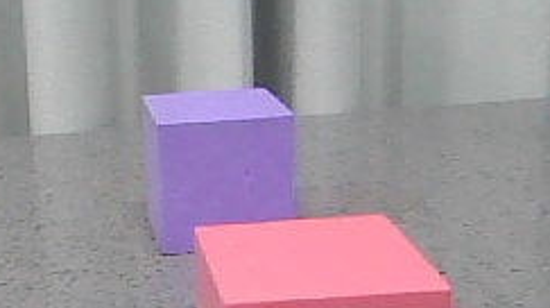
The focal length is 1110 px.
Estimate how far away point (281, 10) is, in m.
0.74
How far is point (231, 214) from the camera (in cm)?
49.0
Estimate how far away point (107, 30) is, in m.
0.72
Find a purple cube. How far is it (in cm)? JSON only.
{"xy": [220, 146], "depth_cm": 48.0}
